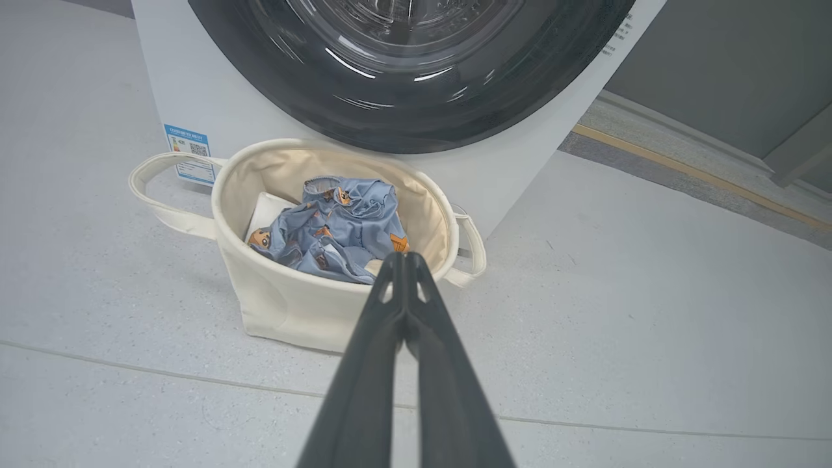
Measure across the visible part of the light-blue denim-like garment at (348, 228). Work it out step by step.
Physical span ≈ 17.9 cm
Edges: (275, 220), (405, 235)
Apparent span = sqrt((405 - 275)^2 + (235 - 220)^2) = 131 px
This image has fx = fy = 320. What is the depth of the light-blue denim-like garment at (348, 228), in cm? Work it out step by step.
Depth = focal length * physical span / apparent span = 320 * 17.9 / 131 = 43.7 cm
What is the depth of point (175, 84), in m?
0.446
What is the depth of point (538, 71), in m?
0.378
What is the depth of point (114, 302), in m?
0.439
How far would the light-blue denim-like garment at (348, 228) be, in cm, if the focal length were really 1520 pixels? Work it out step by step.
Depth = focal length * physical span / apparent span = 1520 * 17.9 / 131 = 207.7 cm
